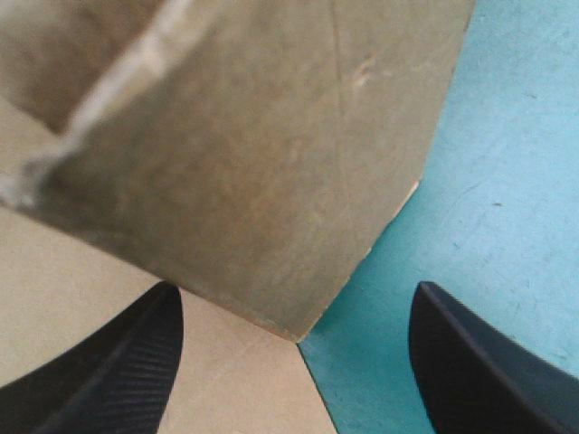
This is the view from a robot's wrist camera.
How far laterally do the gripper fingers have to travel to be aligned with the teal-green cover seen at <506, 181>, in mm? Right 102 millimetres.
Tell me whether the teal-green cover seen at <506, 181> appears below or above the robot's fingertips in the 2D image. Above.
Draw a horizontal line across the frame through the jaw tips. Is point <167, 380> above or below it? Below.
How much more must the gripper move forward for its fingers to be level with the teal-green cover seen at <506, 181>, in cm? 10.1 centimetres.
